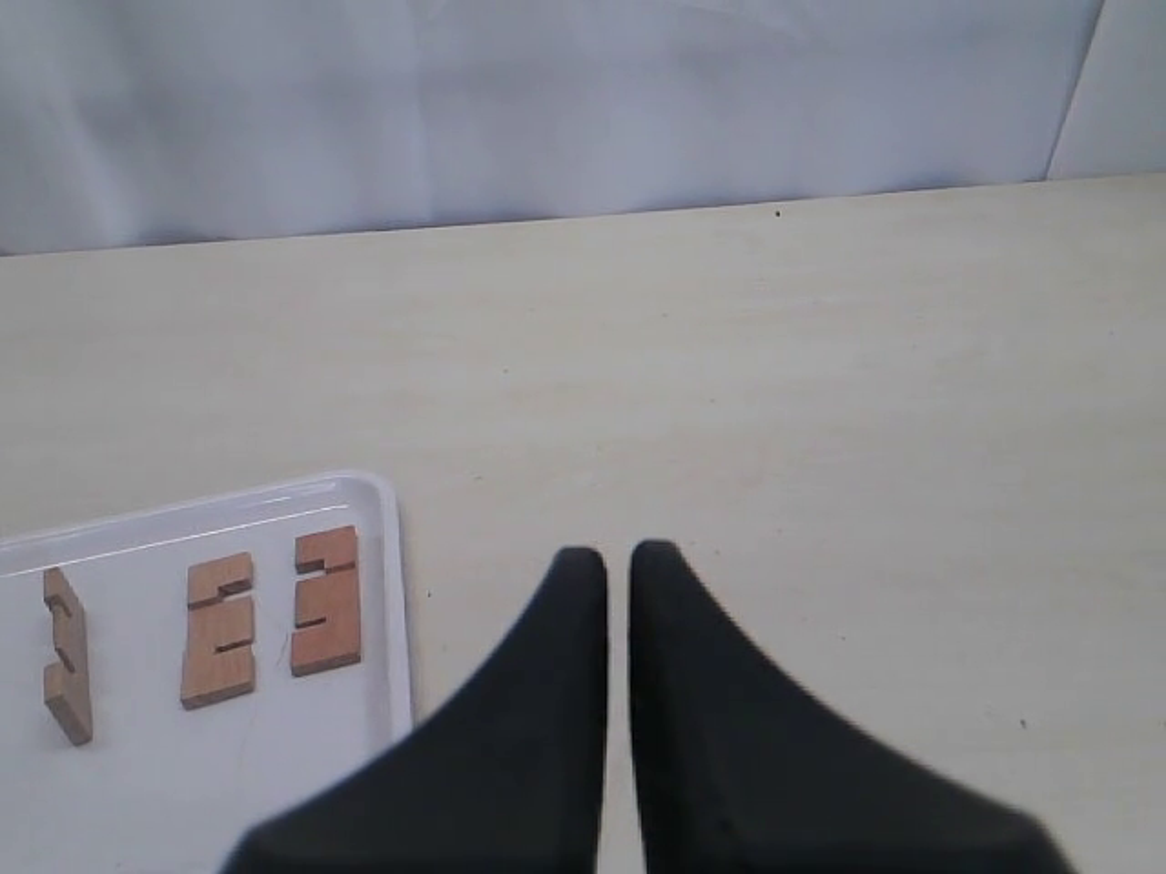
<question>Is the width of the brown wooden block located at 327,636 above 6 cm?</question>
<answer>nope</answer>
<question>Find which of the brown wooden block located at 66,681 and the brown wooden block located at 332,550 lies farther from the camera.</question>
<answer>the brown wooden block located at 332,550</answer>
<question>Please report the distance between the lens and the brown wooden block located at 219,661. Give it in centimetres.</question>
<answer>35.1 cm</answer>
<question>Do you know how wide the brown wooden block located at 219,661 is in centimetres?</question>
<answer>2.6 cm</answer>
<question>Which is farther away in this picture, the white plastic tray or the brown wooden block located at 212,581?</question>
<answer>the brown wooden block</answer>
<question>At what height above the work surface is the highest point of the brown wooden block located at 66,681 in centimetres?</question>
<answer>2.7 cm</answer>
